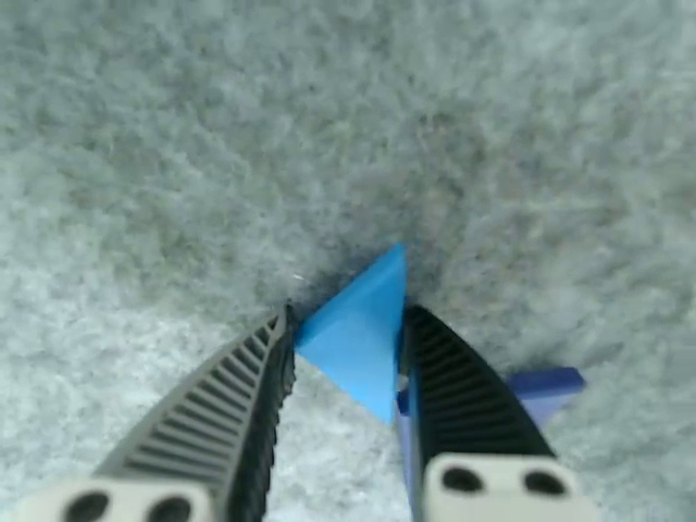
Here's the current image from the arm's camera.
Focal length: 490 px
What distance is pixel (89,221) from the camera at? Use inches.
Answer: 3.9 inches
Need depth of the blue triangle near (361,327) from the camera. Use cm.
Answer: 10.8 centimetres
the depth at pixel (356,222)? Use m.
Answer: 0.103 metres
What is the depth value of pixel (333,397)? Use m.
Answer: 0.126 metres
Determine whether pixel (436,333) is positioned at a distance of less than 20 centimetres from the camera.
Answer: yes
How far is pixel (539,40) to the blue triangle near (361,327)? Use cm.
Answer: 6.5 centimetres
